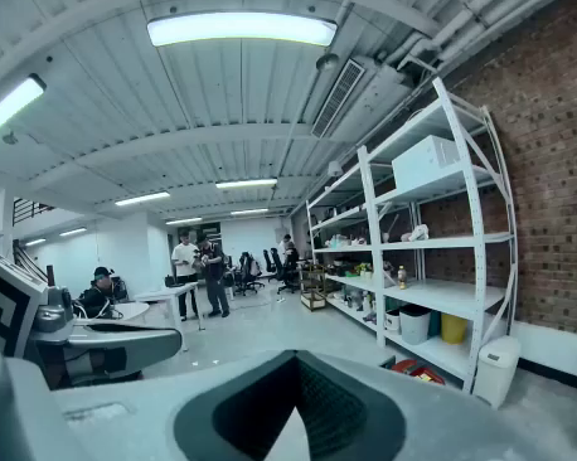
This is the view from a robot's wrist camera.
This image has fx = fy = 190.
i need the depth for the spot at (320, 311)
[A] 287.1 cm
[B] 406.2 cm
[A]
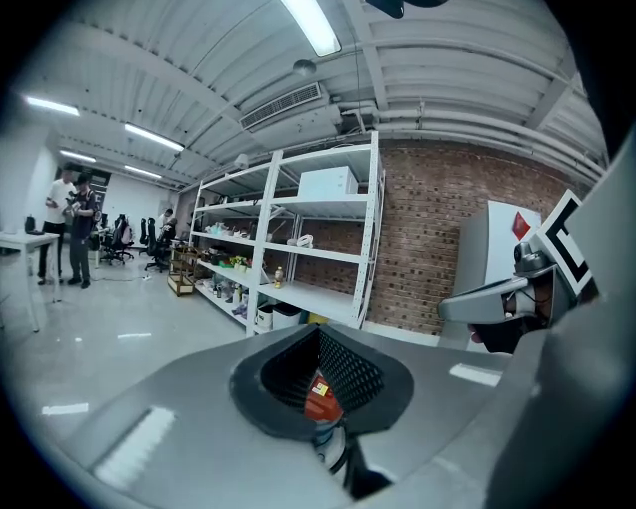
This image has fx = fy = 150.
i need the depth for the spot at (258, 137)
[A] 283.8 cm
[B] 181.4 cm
[B]
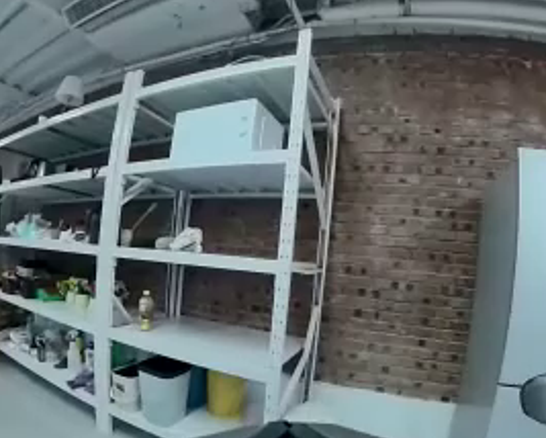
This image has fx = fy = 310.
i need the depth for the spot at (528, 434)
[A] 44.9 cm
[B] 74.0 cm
[B]
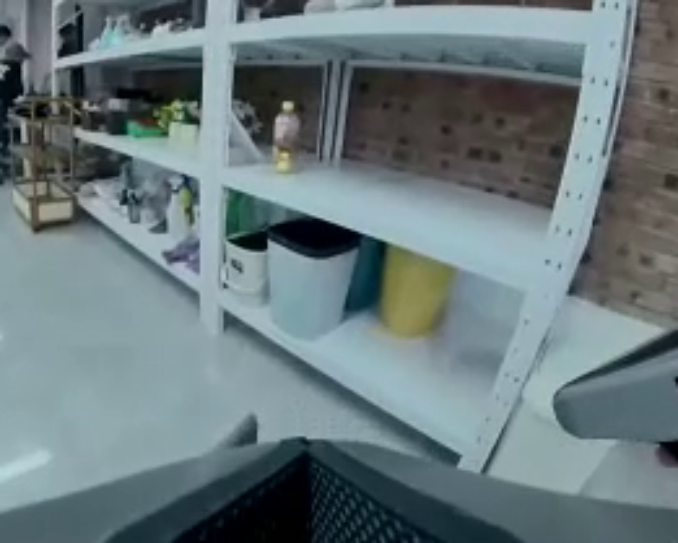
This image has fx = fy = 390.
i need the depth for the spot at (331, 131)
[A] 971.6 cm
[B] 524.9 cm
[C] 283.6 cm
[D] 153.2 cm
[D]
